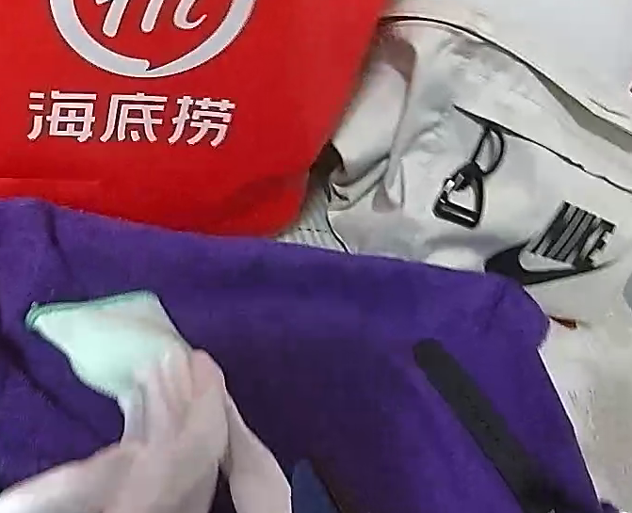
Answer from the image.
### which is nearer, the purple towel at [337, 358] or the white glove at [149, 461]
The white glove.

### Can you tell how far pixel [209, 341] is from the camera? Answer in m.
That's 0.289m.

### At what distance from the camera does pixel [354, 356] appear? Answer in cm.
32.5cm.

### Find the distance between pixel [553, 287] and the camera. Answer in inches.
About 16.2in from the camera.

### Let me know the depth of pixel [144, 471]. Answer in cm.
It's roughly 17.7cm from the lens.

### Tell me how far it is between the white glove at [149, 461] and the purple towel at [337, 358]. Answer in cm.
My estimate is 15.5cm.

